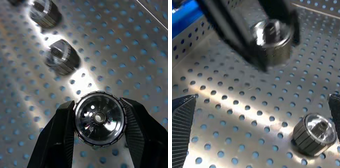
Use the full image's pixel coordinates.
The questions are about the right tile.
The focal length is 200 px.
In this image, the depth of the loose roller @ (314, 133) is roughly 0.21 meters.
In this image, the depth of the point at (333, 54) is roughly 0.34 meters.
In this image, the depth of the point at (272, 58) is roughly 0.16 meters.
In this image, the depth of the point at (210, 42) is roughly 0.31 meters.
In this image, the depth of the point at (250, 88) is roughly 0.27 meters.
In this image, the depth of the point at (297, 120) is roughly 0.25 meters.
